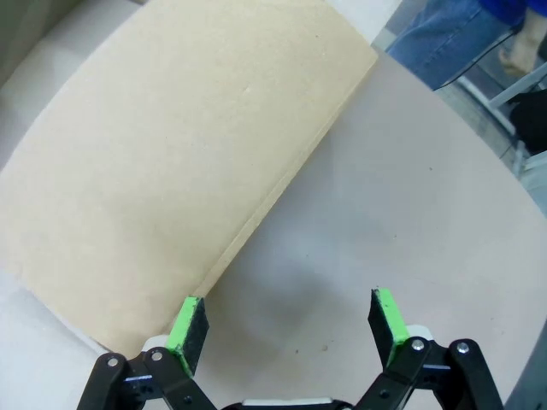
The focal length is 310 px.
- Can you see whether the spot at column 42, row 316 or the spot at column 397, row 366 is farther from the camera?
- the spot at column 42, row 316
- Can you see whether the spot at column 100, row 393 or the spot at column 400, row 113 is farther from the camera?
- the spot at column 400, row 113
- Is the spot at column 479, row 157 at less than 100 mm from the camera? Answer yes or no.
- no
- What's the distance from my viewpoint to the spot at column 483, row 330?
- around 280 mm
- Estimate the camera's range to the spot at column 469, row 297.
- around 283 mm
